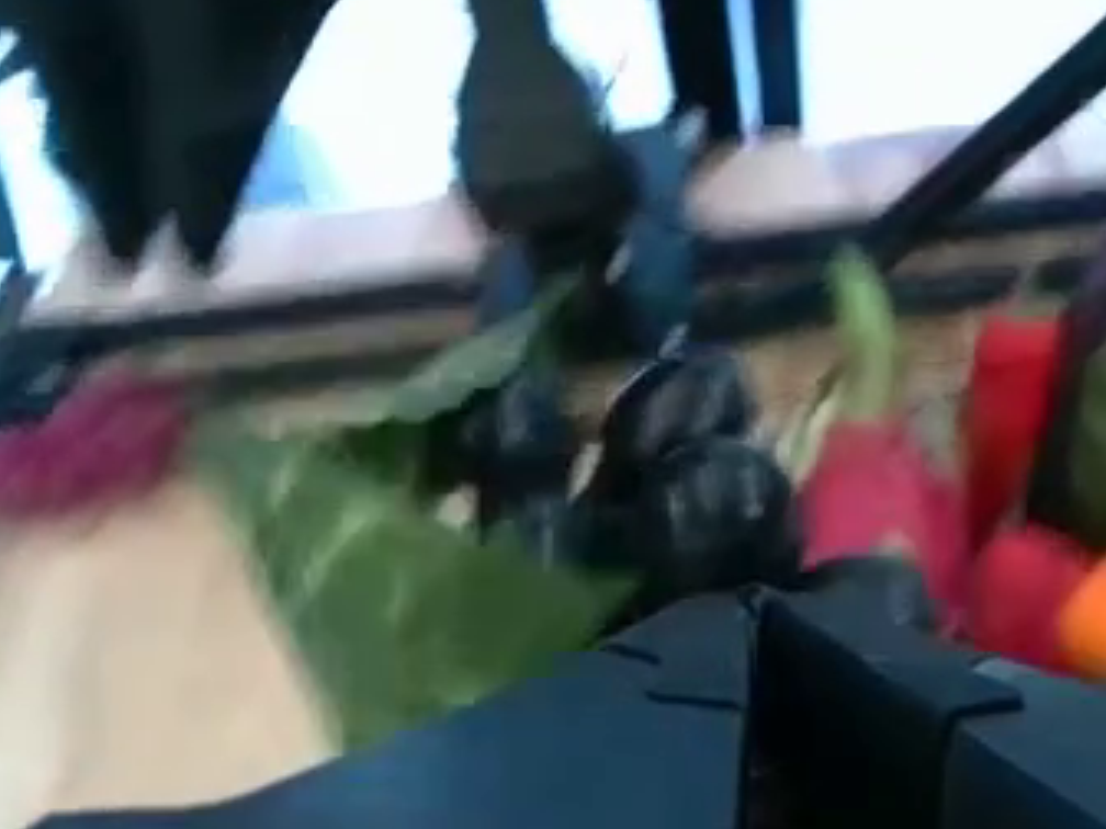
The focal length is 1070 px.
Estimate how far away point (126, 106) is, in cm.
25.2
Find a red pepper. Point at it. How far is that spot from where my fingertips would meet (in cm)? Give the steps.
Where the fingertips would meet: at (766, 652), depth ≈ 11.0 cm
Red pepper: at (1022, 340), depth ≈ 44.2 cm
Ahead = object depth − fingertip depth = 44.2 − 11.0 = 33.2 cm
Right of the fingertips ≈ 13.7 cm
Down from the fingertips ≈ -7.1 cm
Total distance = √(ahead² + right² + down²) = √(33.2² + 13.7² + (-7.1)²) = 36.6 cm
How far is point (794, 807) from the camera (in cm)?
8.9
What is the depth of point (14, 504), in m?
0.61
